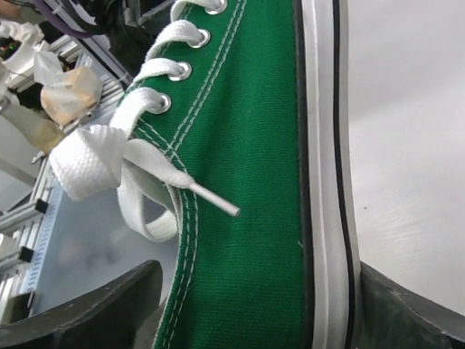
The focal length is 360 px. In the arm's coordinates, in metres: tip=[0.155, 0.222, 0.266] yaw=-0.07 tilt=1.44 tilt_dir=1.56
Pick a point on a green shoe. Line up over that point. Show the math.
Green shoe: pixel (232, 110)
Spot straight below the gripper: (253, 268)
Gap right in the image ~ 0.017 m (as if seen from straight overhead; perspective puts the point's pixel left of the landing spot)
Gap up in the image ~ 0.036 m
Image right, in the arm's axes = (cos(yaw), sin(yaw)) = (cos(-0.07), sin(-0.07)) = (0.998, -0.070)
Image up, in the arm's axes = (-sin(yaw), cos(yaw)) = (0.070, 0.998)
Move = gap right * image right + gap up * image up = 0.017 * (0.998, -0.070) + 0.036 * (0.070, 0.998) = (0.019, 0.035) m
Goal = tip + move = (0.155, 0.222) + (0.019, 0.035) = (0.174, 0.257) m
Length of the move = sqrt(0.019**2 + 0.035**2) = 0.040 m
Lined up before moving (within 0.02 m)? 0.040 >= 0.02, so no
